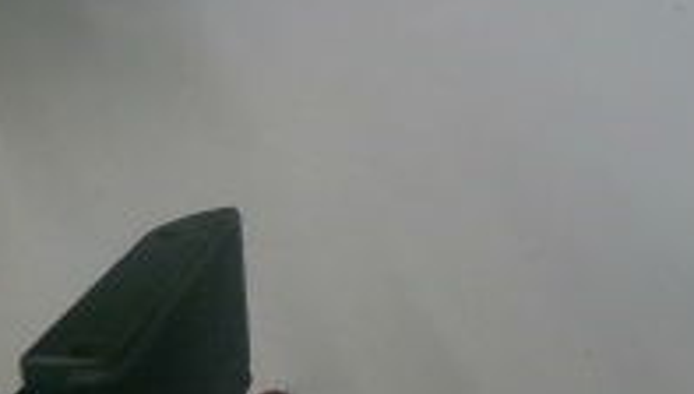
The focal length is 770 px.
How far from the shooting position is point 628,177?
23.0 centimetres

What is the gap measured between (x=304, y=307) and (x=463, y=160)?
6.9 cm

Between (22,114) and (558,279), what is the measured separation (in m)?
0.188

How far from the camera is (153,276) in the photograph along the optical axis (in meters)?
0.083

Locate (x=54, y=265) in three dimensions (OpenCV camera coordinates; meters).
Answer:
(-0.087, 0.021, 0.237)

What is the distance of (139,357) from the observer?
2.77 inches

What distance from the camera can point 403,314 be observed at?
21.5 centimetres

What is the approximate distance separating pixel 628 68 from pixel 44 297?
0.199 m

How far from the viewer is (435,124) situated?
25.0 centimetres

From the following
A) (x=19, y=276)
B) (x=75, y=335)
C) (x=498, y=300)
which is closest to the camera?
(x=75, y=335)

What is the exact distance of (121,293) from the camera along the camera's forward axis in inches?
3.14

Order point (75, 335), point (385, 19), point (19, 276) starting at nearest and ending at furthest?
point (75, 335), point (19, 276), point (385, 19)

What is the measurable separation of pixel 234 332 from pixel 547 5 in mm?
218

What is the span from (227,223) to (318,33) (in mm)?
194

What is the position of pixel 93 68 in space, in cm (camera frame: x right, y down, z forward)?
(-8.9, -4.6, 28.1)

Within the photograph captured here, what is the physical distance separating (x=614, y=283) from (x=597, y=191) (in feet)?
0.103

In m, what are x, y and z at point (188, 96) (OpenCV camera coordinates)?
(-0.054, -0.034, 0.269)

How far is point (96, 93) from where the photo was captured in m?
0.275

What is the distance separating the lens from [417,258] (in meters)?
0.224

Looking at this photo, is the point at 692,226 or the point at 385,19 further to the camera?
the point at 385,19

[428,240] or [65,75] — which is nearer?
[428,240]

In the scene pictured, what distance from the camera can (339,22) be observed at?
0.281 metres
